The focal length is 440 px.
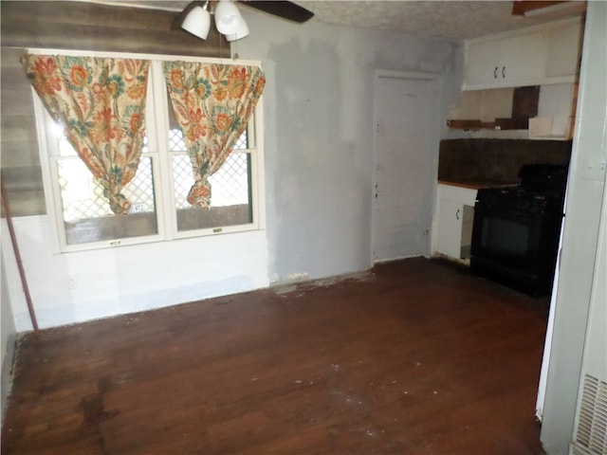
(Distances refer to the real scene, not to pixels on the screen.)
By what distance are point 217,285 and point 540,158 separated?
348 cm

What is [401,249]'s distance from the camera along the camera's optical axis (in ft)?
16.9

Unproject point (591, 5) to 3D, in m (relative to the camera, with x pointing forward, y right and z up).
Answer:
(1.75, 1.14, 0.88)

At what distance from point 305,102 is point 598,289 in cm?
294

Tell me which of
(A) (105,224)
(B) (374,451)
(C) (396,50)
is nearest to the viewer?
(B) (374,451)

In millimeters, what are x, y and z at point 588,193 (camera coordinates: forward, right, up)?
(1841, 1181, 140)

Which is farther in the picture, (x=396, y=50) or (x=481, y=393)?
(x=396, y=50)

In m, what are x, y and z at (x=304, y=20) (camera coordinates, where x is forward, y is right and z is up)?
(2.74, 0.01, 1.28)

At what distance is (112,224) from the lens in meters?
3.64

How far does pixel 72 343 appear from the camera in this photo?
324cm

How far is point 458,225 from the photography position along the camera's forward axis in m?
4.89

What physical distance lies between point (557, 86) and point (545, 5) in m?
1.20

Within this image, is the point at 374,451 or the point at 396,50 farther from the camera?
the point at 396,50

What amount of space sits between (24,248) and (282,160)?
2.19 m

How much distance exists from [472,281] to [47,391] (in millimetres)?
3714

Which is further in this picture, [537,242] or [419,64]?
[419,64]

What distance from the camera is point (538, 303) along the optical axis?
387 cm

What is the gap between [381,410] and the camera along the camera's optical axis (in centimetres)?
246

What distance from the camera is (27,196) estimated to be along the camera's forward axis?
3.27m

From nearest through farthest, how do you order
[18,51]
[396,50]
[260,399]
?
[260,399] < [18,51] < [396,50]

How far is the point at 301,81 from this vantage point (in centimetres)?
405

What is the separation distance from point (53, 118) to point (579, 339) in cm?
348

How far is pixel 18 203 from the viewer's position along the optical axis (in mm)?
3256
